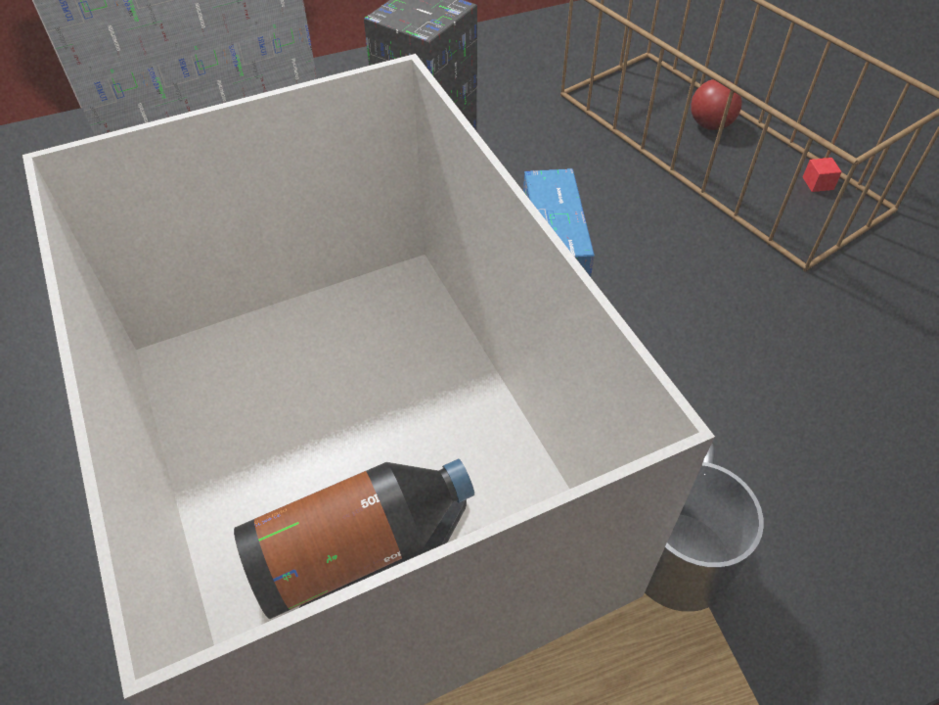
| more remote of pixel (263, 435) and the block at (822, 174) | block at (822, 174) |
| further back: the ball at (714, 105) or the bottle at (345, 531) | ball |
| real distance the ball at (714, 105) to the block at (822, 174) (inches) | 6 |
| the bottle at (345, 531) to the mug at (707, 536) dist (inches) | 11 |
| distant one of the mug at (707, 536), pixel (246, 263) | pixel (246, 263) |
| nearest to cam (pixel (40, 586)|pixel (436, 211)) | pixel (40, 586) |
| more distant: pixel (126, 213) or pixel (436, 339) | pixel (436, 339) |
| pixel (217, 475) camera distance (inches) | 25 |
